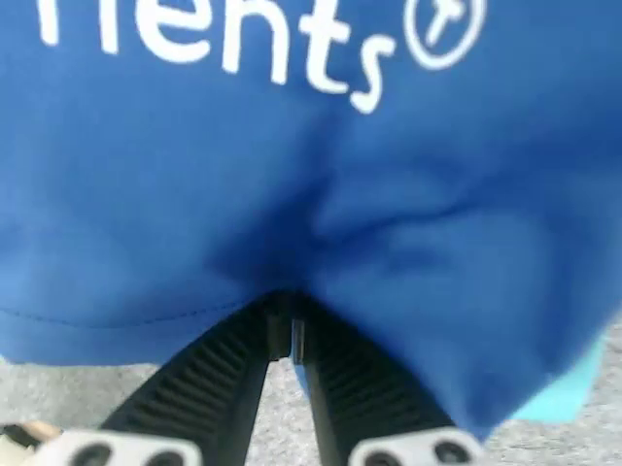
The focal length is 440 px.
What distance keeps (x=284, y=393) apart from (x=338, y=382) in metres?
0.12

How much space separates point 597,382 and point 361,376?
13.8 centimetres

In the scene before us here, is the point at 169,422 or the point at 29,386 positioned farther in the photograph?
the point at 29,386

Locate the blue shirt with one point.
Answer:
(291, 164)

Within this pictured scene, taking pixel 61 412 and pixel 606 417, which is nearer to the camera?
pixel 606 417

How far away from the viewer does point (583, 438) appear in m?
0.20

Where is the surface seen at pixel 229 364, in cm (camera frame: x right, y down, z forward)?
(-2.0, 2.9, 9.8)

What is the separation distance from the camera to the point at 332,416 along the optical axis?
0.09 metres

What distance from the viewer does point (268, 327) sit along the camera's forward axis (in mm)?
116

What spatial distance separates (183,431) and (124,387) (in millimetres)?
161

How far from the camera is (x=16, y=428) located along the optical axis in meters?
0.24

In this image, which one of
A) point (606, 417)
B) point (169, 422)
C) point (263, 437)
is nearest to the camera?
point (169, 422)

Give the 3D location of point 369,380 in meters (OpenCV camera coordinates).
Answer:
(0.011, 0.032, 0.095)

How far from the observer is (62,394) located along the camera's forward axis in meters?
0.22

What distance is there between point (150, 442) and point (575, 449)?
0.675 ft

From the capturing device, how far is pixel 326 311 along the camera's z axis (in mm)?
120

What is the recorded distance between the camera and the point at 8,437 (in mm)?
248

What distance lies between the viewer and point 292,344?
124 millimetres
